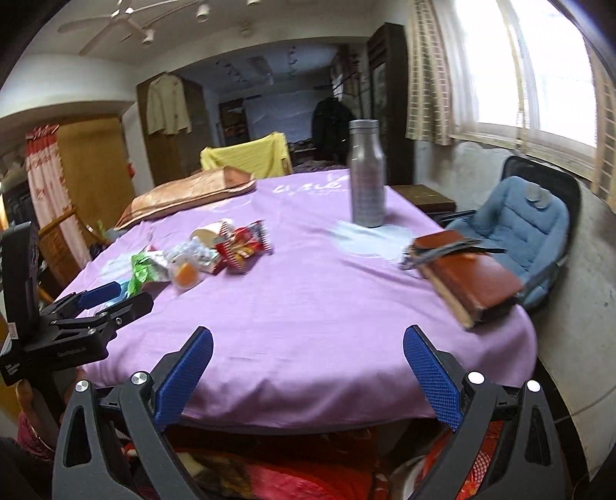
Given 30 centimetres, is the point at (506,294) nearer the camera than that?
yes
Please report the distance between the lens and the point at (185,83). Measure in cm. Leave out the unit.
207.4
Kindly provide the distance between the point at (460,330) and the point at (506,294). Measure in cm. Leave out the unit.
6.4
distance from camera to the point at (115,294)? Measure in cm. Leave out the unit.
20.5
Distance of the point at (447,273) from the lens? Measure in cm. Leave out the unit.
23.4
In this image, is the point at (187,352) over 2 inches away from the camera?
yes
